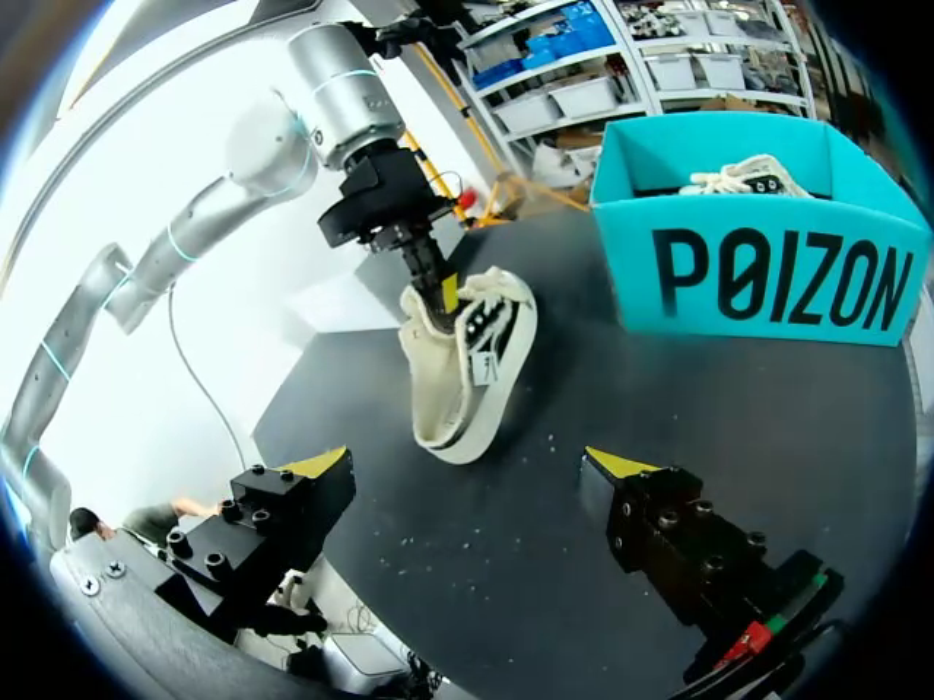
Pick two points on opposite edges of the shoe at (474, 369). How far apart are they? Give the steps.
True size ≈ 16.8 cm
Edges: (463, 288), (486, 448)
Apparent size = √((486 - 463)² + (448 - 288)²) = 162 px
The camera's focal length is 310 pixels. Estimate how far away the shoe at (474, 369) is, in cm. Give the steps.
Distance from the camera = focal length · true size / apparent size = 310 · 16.8 / 162 = 32.1 cm
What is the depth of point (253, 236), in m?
1.213
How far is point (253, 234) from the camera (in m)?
1.209
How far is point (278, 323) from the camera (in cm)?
136.7
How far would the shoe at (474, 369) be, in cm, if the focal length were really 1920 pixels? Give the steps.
Distance from the camera = focal length · true size / apparent size = 1920 · 16.8 / 162 = 199.1 cm
